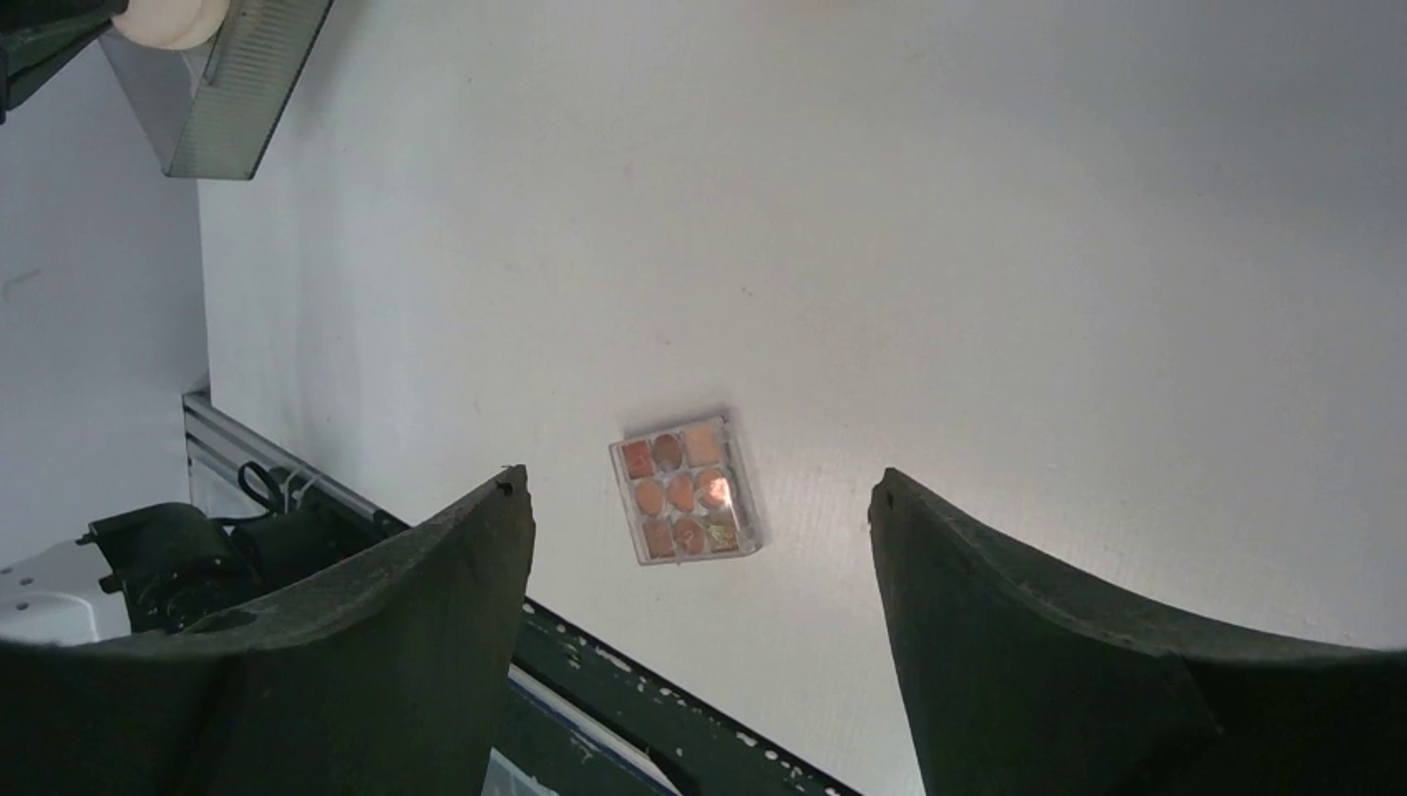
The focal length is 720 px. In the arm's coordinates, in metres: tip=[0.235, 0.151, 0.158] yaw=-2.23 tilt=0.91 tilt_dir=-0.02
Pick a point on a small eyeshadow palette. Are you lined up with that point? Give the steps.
Small eyeshadow palette: pixel (686, 496)
Going straight down, the gripper lands at: (948, 378)
Offset right in the picture ≈ -0.120 m
Offset up in the picture ≈ -0.070 m
Picture right, in the arm's axes = (cos(yaw), sin(yaw)) = (cos(-2.23), sin(-2.23)) = (-0.612, -0.790)
Picture up, in the arm's axes = (-sin(yaw), cos(yaw)) = (0.790, -0.612)
Move = offset right * picture right + offset up * picture up = -0.120 * (-0.612, -0.790) + (-0.070) * (0.790, -0.612) = (0.018, 0.138) m
New position = tip + move = (0.235, 0.151) + (0.018, 0.138) = (0.253, 0.289) m
Length of the move = sqrt(0.018^2 + 0.138^2) = 0.139 m
Lined up (within 0.02 m)? 0.139 >= 0.02, so no
